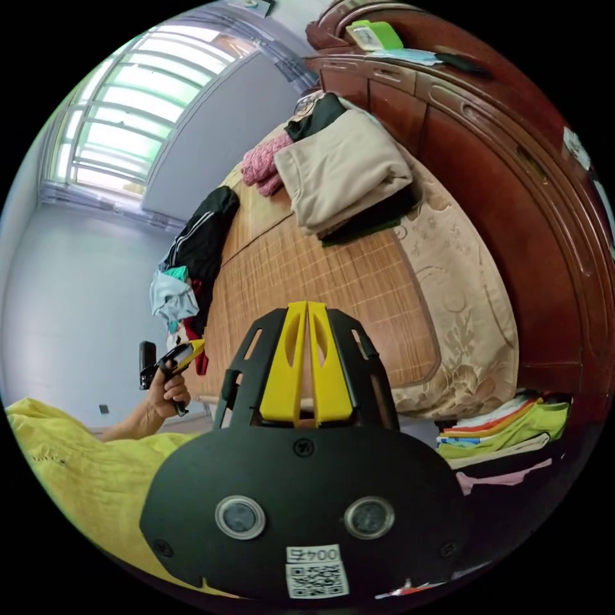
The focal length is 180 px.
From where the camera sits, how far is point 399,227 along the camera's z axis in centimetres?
50.6

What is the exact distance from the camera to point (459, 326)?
15.12 inches

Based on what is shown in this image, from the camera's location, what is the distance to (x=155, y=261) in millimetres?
2191

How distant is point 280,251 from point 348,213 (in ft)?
1.475

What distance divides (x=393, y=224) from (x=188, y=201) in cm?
305.8

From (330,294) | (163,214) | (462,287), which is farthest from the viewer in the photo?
(163,214)

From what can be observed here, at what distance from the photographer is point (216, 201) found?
1108 mm

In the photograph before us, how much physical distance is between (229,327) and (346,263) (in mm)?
757

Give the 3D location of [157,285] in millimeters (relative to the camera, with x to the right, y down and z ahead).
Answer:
(-1189, -216, 1103)

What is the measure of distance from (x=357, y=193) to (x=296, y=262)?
423 millimetres

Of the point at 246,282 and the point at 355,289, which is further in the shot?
the point at 246,282

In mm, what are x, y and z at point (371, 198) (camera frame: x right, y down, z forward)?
(157, -288, 382)

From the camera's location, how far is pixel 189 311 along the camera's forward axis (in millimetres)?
1124

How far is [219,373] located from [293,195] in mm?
1074

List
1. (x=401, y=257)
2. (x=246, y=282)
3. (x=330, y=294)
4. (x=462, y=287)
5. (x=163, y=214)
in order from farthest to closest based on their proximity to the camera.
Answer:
(x=163, y=214) > (x=246, y=282) > (x=330, y=294) > (x=401, y=257) > (x=462, y=287)

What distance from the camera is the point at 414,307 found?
0.480 m

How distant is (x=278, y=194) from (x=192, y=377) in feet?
5.072

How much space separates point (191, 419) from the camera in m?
2.137

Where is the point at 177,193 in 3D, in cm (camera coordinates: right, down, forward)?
(-194.7, -177.7, 188.4)

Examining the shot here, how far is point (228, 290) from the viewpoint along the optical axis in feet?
3.413

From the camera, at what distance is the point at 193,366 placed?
51.33 inches

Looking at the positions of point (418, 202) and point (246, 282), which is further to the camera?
point (246, 282)

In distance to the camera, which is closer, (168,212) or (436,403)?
(436,403)
